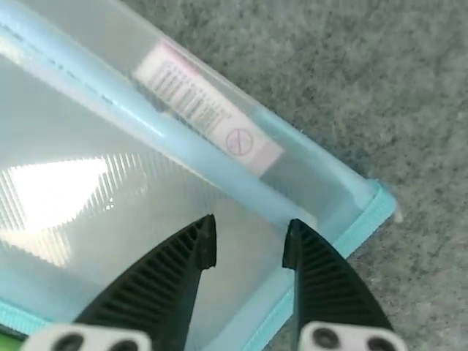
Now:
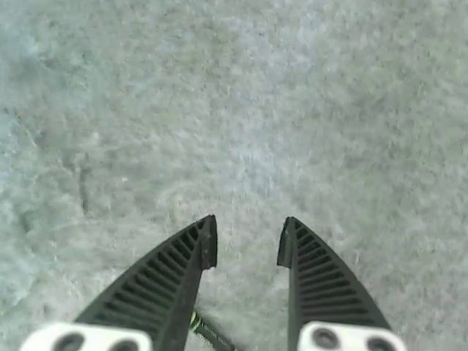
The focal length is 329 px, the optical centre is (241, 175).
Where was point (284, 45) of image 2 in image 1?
out of view
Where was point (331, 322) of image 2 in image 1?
on the gripper
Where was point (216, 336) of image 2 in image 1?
out of view
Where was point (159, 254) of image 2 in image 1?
on the gripper
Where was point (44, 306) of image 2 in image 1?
out of view
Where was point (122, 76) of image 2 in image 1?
out of view
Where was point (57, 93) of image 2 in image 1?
out of view
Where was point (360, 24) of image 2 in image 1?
out of view
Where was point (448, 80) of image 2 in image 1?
out of view
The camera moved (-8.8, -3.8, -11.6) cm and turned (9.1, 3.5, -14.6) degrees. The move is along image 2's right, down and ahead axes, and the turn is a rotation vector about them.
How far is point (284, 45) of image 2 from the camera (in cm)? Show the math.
In image 1: out of view, so can't triangulate
Depth by eye ≈ 22.6 cm
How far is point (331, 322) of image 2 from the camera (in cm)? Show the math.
In image 1: it moves with the camera, so can't triangulate
Depth by eye ≈ 8.1 cm
